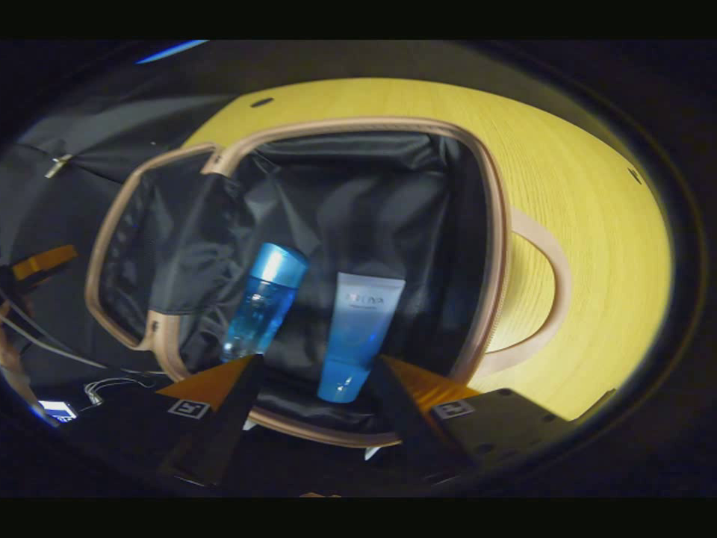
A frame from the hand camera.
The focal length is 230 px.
The distance from the pale blue-and-white tube located at (358, 332) to the suitcase located at (311, 142) is 19 centimetres.
The depth of the point at (370, 250) is 19 centimetres.
Of the point at (477, 403) and the suitcase located at (311, 142), the one in front from the camera's view is the point at (477, 403).
The camera is separated from the point at (264, 341) by 17 centimetres.
Of the two, the point at (254, 238) and the point at (309, 375), the one nearest the camera is the point at (309, 375).
